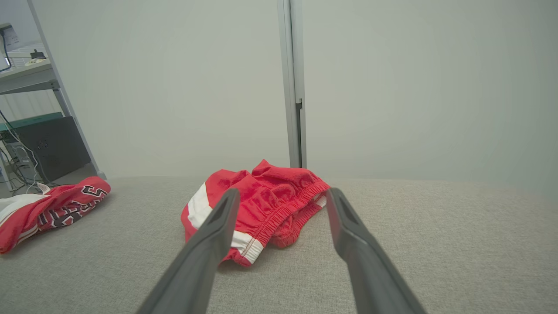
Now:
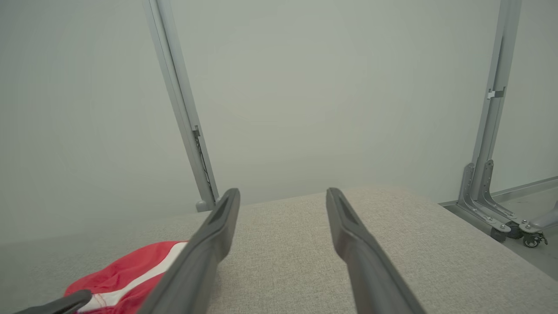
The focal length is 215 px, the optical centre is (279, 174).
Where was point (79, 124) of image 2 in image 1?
[204, 87]
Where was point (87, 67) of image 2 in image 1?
[219, 36]
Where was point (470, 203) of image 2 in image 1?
out of view
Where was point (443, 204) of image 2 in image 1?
out of view
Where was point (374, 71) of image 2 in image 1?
[514, 53]
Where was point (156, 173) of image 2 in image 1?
[257, 137]
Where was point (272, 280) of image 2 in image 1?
[394, 240]
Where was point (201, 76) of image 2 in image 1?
[315, 48]
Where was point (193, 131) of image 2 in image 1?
[297, 104]
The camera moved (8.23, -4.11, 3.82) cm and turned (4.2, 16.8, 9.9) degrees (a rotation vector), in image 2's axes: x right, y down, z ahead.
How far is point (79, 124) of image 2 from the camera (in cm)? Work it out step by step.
Match in image 1: (204, 87)
Lens distortion: too large to triangulate
Depth ≈ 64.0 cm
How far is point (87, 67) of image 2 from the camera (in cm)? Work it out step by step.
Match in image 1: (219, 36)
Lens distortion: too large to triangulate
Depth ≈ 58.9 cm
